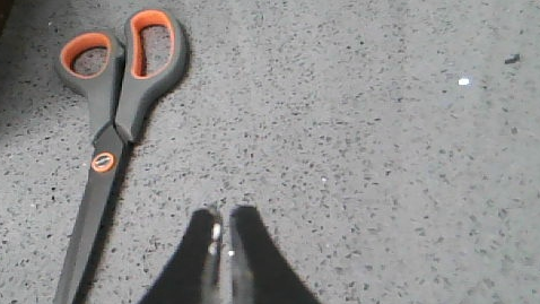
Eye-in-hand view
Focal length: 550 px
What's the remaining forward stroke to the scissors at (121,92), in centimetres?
The along-axis distance from the fingertips to the scissors at (121,92) works out to 18 cm.
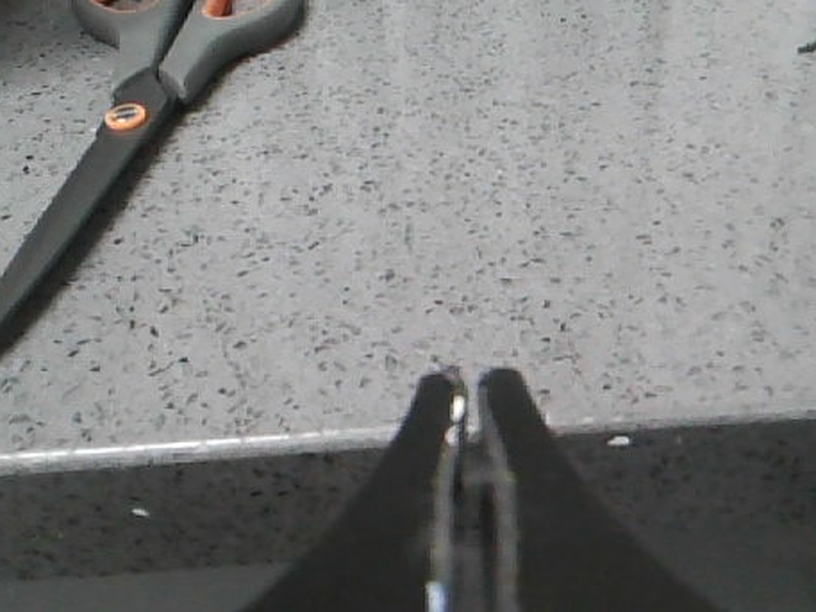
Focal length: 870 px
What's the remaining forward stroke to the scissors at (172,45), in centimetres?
The along-axis distance from the fingertips to the scissors at (172,45) works out to 18 cm.
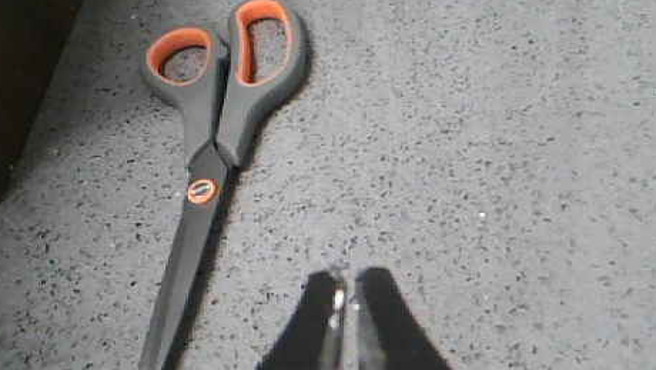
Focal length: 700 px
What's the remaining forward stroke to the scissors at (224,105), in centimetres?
The along-axis distance from the fingertips to the scissors at (224,105) works out to 18 cm.
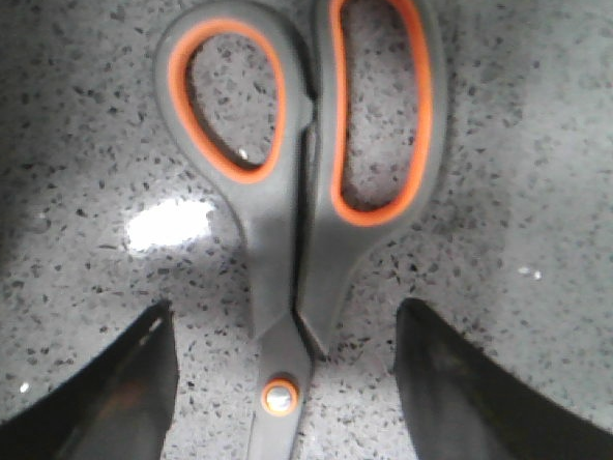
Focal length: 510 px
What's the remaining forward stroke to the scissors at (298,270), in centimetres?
The along-axis distance from the fingertips to the scissors at (298,270) works out to 3 cm.
